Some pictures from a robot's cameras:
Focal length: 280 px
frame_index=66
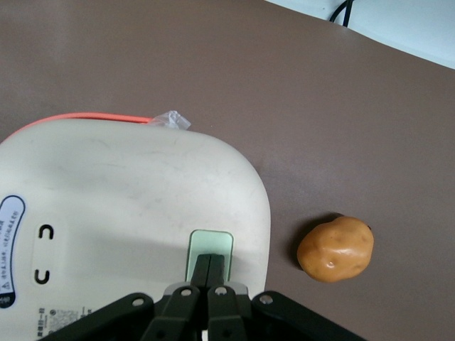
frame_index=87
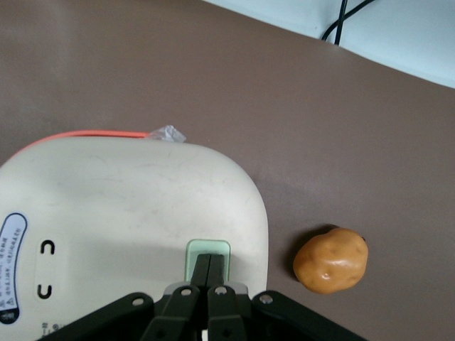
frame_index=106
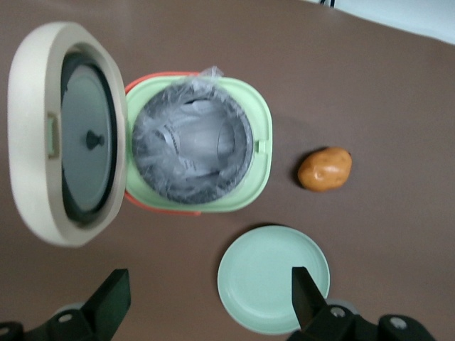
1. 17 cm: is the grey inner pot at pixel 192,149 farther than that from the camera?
yep
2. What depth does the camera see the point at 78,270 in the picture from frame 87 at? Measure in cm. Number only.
16.0
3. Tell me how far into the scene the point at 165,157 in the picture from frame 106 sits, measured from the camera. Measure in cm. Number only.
31.6
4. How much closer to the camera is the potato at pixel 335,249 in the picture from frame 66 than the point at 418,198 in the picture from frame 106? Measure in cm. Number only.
19.3
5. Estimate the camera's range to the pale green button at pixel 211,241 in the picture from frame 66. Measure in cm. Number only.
15.9
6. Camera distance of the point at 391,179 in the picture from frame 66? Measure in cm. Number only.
35.8
